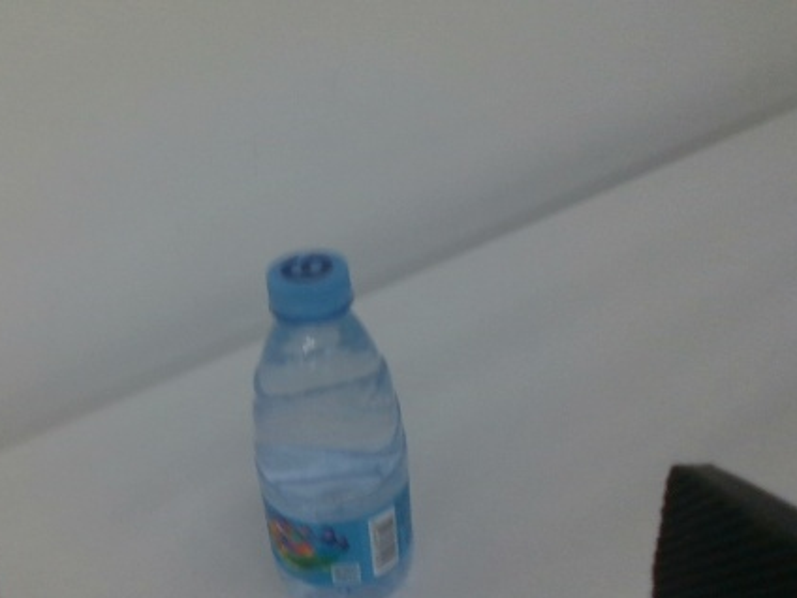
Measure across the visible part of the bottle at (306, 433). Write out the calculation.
Real size ≈ 6.0 cm
Edges: (254, 441), (401, 421)
Apparent size = √((401 - 254)² + (441 - 421)²) = 148 px
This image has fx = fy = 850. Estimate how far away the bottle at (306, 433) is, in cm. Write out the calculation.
Distance = focal length · real size / apparent size = 850 · 6.0 / 148 = 34.5 cm
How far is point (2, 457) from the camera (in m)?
0.531
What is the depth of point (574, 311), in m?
0.567
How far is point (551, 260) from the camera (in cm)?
62.8
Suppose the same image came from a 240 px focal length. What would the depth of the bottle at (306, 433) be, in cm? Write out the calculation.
Distance = focal length · real size / apparent size = 240 · 6.0 / 148 = 9.7 cm
